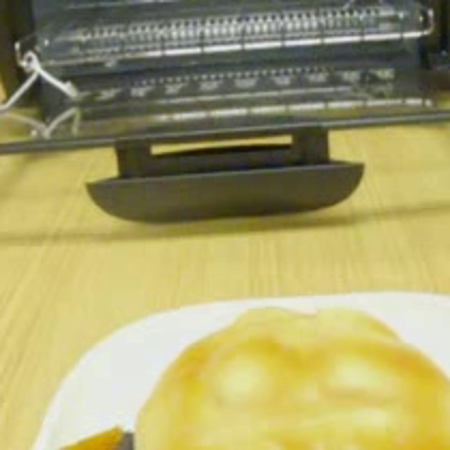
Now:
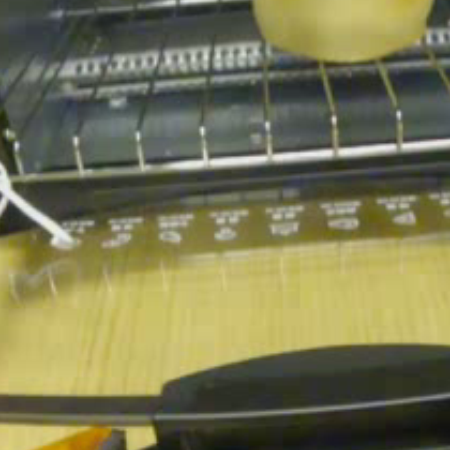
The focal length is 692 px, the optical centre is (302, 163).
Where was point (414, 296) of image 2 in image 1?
hidden
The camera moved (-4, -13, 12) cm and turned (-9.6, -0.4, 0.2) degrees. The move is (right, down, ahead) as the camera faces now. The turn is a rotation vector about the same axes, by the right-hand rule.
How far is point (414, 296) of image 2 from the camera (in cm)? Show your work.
In image 1: hidden, so can't triangulate
Depth by eye ~ 25.2 cm
